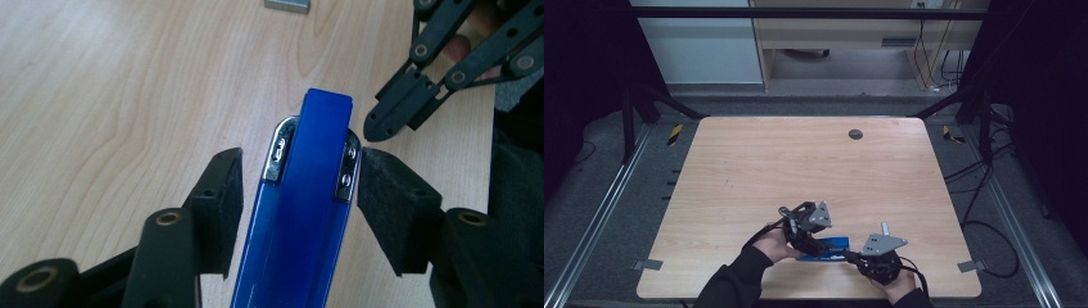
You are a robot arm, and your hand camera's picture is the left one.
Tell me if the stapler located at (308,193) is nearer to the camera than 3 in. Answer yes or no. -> No
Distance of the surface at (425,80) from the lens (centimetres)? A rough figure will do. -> Close to 13 cm.
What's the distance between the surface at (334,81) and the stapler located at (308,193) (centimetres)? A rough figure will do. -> Looks like 11 cm.
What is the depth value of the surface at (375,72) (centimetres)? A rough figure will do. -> The camera is 20 cm from the surface at (375,72).
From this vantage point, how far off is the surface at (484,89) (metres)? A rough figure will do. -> Looks like 0.19 m.
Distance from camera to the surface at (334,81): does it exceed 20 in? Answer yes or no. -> No
